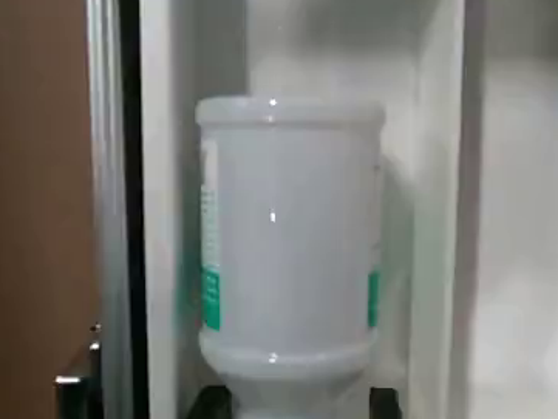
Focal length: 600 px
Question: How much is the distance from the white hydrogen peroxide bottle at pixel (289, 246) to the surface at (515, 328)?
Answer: 9.2 centimetres

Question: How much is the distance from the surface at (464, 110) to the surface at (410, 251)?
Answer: 4.4 centimetres

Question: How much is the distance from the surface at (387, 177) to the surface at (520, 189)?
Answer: 4.0 centimetres

